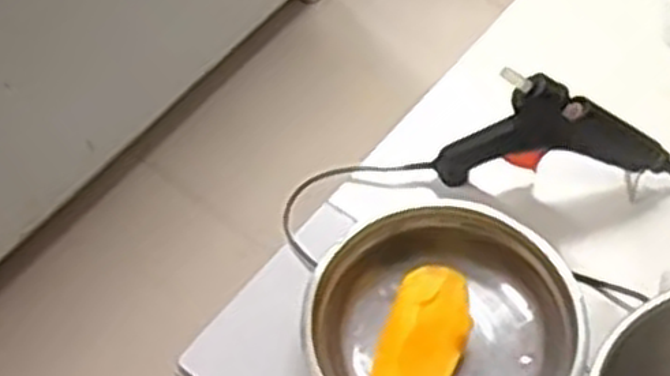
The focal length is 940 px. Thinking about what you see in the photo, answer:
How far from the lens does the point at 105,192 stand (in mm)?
1920

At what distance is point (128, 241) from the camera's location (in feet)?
6.412

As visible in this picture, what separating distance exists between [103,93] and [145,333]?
0.559 metres

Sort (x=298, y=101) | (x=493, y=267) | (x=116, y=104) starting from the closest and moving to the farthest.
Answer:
(x=493, y=267), (x=116, y=104), (x=298, y=101)

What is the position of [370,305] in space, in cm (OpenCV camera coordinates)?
(3.1, 10.2, 83.4)

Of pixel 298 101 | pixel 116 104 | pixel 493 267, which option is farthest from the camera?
pixel 298 101

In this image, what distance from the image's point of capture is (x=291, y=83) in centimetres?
201.0

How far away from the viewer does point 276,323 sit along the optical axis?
0.853m

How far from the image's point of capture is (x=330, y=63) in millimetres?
2024

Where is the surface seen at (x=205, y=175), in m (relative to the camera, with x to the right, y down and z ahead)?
(-0.272, -0.029, 1.958)

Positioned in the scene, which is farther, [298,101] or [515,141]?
[298,101]

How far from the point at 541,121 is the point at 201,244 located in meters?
1.255

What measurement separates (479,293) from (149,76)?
1.102 metres

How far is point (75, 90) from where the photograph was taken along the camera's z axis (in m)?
1.597

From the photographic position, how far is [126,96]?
1718mm

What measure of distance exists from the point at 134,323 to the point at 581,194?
4.160 feet

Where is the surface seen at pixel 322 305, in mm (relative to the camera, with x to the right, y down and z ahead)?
(-11, 100, 817)

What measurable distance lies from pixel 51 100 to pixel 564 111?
1.016 m

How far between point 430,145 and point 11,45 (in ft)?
2.569

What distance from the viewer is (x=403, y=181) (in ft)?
2.977

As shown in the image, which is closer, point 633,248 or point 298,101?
point 633,248

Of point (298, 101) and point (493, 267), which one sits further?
point (298, 101)

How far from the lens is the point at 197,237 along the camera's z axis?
1.970 metres
